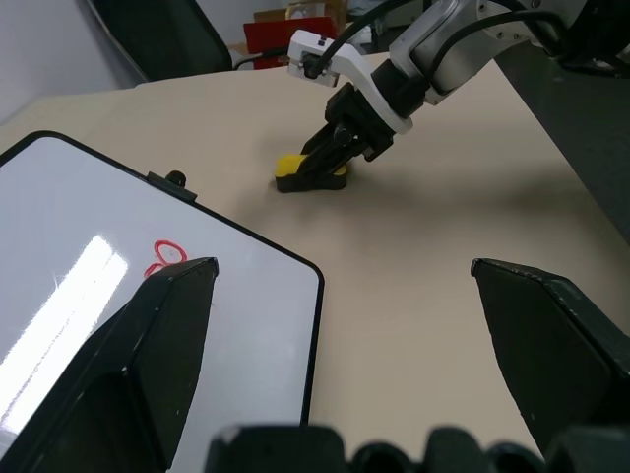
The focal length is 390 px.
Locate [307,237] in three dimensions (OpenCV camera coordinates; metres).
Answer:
(-0.006, 0.000, 0.348)

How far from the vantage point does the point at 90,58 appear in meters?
0.89

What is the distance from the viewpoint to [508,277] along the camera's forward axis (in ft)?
0.28

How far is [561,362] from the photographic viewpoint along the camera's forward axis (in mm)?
68

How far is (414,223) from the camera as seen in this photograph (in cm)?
34.4

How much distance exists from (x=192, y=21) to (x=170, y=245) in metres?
1.01

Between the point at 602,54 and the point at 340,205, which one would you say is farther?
the point at 340,205

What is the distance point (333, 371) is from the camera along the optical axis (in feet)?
0.80

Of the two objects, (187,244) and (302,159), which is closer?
(187,244)

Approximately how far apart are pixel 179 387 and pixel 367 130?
297mm

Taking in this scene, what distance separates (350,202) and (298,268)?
11.6 cm

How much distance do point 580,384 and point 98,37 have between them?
44.25 inches

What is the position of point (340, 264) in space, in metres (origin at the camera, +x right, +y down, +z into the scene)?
(0.020, 0.021, 0.316)

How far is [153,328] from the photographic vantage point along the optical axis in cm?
6.4

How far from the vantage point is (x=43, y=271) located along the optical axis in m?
0.18

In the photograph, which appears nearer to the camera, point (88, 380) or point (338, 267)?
point (88, 380)

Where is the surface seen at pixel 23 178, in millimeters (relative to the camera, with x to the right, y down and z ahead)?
(-148, -30, 195)

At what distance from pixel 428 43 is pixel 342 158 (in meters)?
0.12

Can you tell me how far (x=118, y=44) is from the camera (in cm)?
93.3

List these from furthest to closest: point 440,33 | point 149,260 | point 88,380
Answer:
point 440,33, point 149,260, point 88,380

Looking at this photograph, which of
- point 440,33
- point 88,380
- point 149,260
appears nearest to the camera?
point 88,380

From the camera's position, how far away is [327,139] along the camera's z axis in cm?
36.3

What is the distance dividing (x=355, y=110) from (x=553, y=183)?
0.20m
